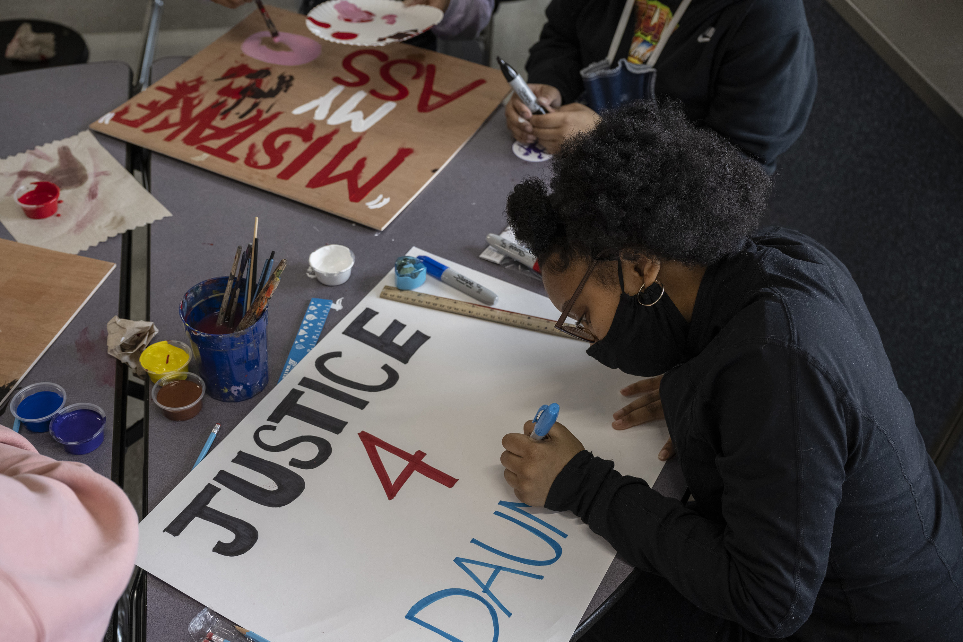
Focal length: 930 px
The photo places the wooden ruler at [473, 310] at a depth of 135 cm.
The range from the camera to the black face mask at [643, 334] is 116 cm.
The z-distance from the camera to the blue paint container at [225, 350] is 114 cm.
